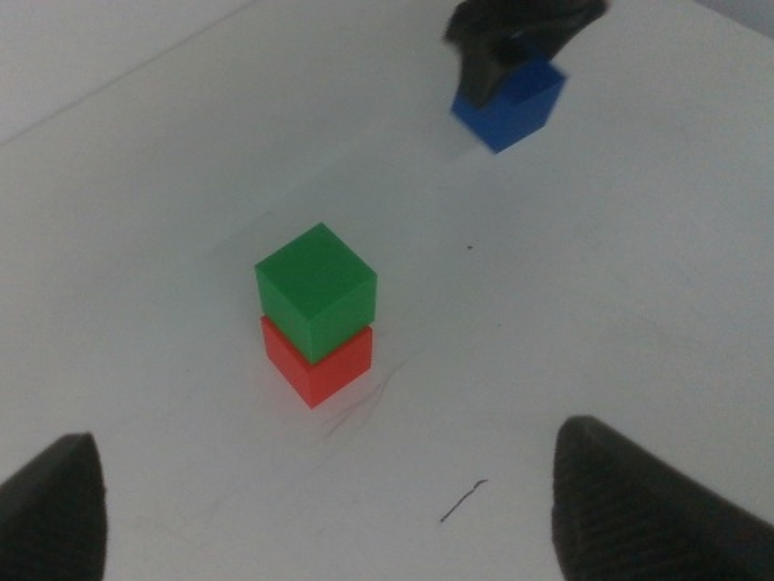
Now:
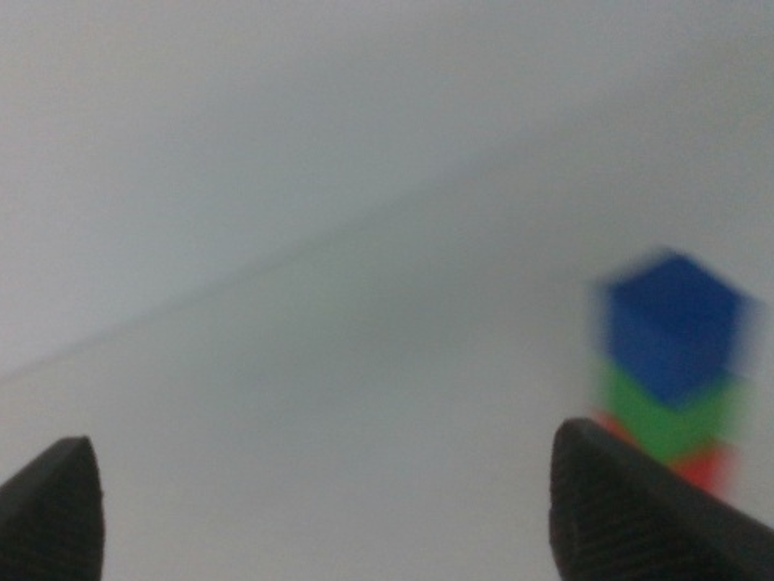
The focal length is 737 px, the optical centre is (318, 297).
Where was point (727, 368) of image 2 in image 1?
[356, 286]
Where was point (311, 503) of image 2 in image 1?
out of view
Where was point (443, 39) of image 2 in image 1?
out of view
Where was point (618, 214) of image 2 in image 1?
[274, 122]
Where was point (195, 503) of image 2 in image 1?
out of view
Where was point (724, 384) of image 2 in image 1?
[356, 300]
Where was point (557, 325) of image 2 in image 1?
[227, 245]
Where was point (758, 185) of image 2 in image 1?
[393, 82]
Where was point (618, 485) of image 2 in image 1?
on the gripper
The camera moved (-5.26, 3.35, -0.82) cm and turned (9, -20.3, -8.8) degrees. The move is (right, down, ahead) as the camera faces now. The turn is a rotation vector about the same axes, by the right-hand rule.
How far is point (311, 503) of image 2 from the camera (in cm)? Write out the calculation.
In image 1: out of view, so can't triangulate
Depth ~ 51.0 cm
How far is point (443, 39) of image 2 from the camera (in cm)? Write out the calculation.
In image 1: out of view, so can't triangulate
Depth ~ 62.4 cm
